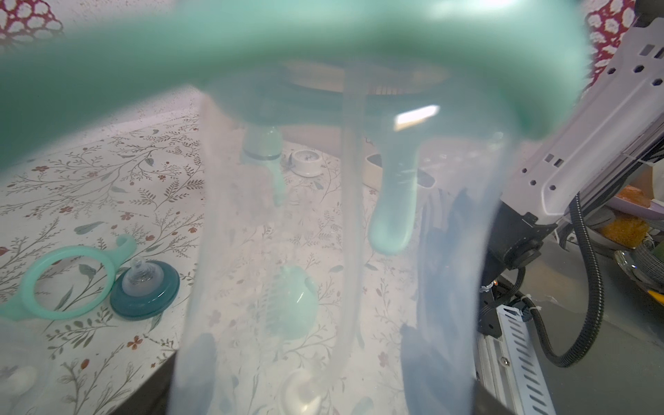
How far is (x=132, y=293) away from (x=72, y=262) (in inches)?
4.49

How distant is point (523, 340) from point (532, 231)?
0.170 m

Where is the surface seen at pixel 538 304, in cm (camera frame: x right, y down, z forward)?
(35.6, 14.8, 36.8)

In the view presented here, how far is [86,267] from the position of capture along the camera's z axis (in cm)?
28.6

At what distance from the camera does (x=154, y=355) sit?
9.23 inches

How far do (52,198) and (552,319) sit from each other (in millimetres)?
782

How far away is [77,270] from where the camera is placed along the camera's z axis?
0.921 feet

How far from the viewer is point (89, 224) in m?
0.331

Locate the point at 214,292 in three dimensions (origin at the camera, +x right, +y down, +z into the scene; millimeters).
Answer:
(-131, 106, 302)

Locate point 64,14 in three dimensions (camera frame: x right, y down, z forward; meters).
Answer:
(-0.450, -0.321, 0.413)

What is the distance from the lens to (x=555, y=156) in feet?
0.812

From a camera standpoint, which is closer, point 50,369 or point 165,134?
point 50,369

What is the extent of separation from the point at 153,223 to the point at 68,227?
0.100 m

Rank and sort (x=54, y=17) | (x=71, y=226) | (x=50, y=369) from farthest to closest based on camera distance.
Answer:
(x=54, y=17)
(x=71, y=226)
(x=50, y=369)

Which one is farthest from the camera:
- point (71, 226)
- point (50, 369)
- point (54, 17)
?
point (54, 17)

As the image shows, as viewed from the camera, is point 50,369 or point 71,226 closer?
point 50,369

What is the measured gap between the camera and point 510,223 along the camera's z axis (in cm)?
30.1

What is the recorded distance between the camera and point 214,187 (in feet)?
1.288

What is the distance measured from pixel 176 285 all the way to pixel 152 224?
12.5 centimetres

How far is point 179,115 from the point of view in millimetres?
646

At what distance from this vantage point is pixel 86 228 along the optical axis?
32.7 cm

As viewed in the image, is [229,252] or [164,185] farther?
[164,185]

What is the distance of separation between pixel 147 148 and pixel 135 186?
12.7 cm
